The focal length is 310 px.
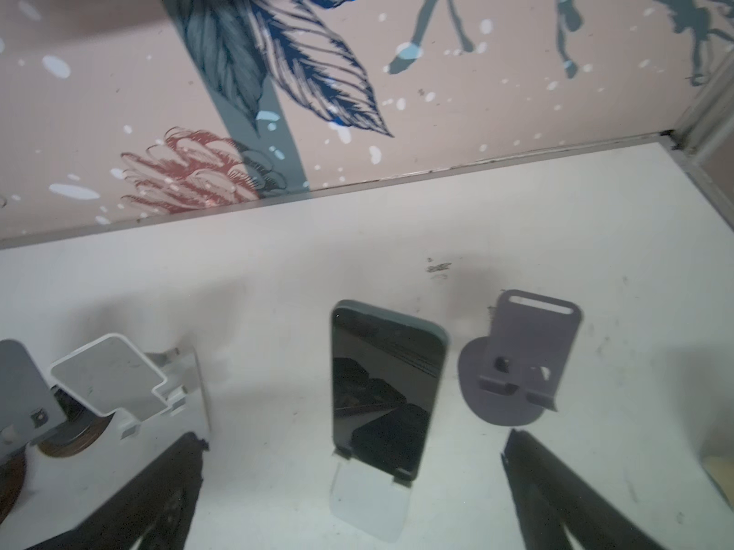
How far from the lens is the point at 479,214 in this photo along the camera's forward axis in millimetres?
422

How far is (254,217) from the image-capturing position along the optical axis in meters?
0.466

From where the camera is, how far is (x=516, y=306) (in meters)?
0.247

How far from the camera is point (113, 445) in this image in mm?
329

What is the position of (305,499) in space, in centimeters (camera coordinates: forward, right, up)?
(28.8, -5.8, -19.5)

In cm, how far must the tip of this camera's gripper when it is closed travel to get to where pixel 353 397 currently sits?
11.6

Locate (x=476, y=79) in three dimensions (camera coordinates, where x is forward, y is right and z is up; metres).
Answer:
(0.398, 0.140, 0.234)

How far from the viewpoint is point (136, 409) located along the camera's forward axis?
29.1 centimetres

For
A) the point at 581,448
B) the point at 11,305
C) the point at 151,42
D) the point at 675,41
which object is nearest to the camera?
the point at 581,448

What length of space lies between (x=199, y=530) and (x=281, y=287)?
0.243 metres

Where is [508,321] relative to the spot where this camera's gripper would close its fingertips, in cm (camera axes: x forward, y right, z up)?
(15.6, 11.5, 1.5)

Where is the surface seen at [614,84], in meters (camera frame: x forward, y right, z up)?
(0.415, 0.325, 0.233)

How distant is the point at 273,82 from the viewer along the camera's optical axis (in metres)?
0.380

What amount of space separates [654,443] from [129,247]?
0.673 metres

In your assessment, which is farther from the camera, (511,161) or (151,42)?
(511,161)

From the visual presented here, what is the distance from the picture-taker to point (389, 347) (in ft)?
0.592

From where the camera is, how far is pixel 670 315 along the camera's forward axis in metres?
0.334

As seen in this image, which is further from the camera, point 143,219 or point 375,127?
point 143,219

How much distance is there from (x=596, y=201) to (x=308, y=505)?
472mm

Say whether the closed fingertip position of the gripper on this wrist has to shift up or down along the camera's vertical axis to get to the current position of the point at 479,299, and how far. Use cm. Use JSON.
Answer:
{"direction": "up", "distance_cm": 2.4}

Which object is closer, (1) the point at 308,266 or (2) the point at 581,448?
(2) the point at 581,448

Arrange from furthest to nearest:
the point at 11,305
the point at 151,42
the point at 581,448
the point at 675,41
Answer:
the point at 11,305
the point at 675,41
the point at 151,42
the point at 581,448

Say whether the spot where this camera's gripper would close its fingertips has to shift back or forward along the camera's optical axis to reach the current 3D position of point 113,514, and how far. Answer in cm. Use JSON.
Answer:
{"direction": "back", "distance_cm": 3.4}

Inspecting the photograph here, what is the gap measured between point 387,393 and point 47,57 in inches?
19.57

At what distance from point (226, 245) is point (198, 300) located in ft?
0.279

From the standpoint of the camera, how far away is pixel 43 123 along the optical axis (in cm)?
38.6

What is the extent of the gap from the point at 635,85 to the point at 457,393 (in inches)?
17.55
